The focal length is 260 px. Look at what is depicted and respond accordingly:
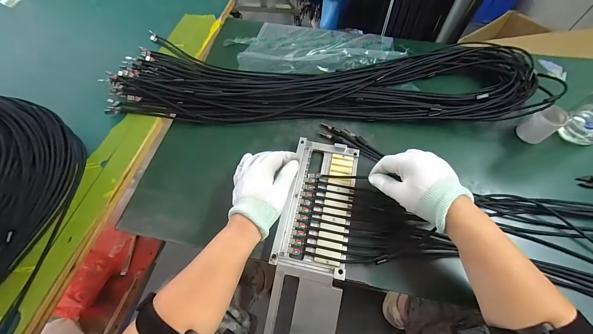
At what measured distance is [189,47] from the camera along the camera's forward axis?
54.2 centimetres

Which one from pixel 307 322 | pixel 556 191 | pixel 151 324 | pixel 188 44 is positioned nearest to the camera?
pixel 151 324

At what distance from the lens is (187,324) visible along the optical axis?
27.0cm

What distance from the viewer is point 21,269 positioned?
336mm

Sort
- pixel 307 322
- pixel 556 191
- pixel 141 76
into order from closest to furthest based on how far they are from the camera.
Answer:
1. pixel 307 322
2. pixel 556 191
3. pixel 141 76

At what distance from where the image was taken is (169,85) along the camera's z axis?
464 millimetres

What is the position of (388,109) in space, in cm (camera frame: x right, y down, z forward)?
(16.3, -10.2, 46.9)

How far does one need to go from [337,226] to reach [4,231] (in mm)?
408

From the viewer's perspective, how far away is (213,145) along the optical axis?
1.457ft

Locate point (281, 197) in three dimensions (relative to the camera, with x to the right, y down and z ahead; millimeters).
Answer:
(-20, 40, 346)

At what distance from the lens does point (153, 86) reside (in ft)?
1.515

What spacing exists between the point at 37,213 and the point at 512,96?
0.734 meters

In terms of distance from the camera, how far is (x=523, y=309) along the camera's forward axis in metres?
0.257

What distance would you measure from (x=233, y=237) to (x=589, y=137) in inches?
23.08

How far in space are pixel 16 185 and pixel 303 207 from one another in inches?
14.23

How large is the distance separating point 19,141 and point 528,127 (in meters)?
0.739

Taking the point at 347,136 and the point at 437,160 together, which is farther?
the point at 347,136

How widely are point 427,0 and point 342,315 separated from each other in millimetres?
985

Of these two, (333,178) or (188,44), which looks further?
(188,44)

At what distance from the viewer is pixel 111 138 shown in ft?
1.396

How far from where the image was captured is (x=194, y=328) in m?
0.270

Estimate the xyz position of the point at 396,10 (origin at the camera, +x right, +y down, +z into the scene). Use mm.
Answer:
(245, -382, 643)

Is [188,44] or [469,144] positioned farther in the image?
[188,44]
